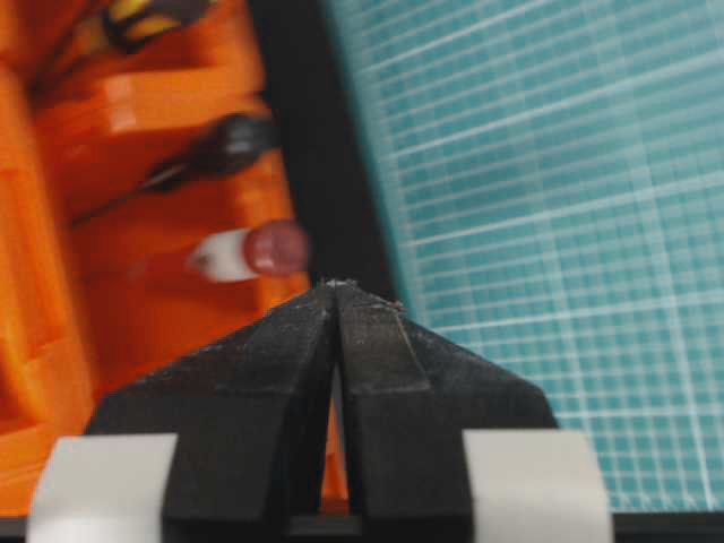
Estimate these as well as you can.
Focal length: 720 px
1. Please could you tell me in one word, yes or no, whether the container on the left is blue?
No
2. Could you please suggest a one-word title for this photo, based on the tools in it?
Screwdrivers
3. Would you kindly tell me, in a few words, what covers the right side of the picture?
A teal mat with grid lines
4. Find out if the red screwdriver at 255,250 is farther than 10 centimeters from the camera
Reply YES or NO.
YES
